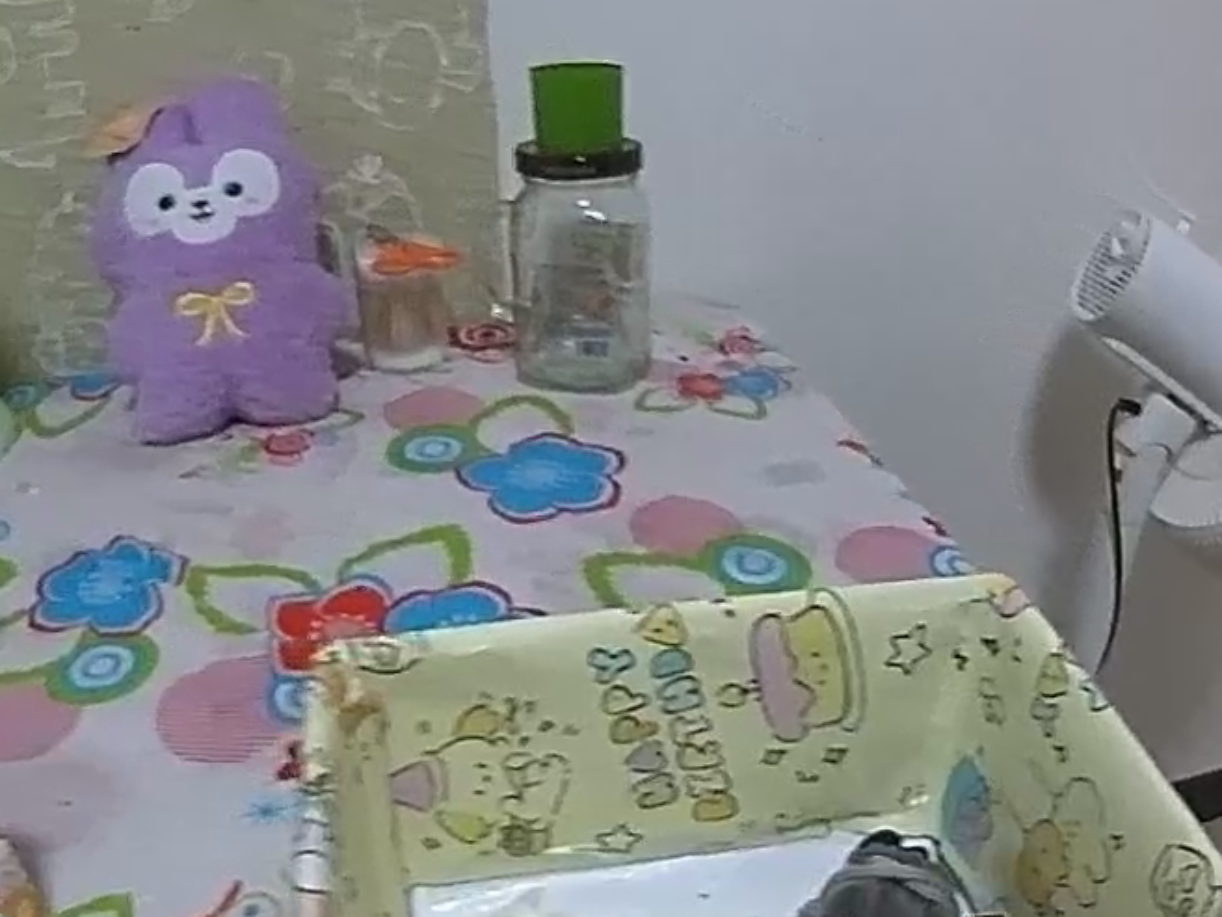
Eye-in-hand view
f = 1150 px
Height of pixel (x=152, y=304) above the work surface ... 77 mm
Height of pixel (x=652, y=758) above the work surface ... 57 mm
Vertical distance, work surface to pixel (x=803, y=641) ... 87 mm
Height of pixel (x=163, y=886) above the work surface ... 0 mm
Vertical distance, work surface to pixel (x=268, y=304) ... 69 mm
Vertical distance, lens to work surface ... 268 mm
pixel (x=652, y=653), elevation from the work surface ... 89 mm
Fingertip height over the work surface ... 165 mm
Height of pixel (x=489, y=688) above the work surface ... 85 mm
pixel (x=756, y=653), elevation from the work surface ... 85 mm
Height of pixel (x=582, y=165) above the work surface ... 134 mm
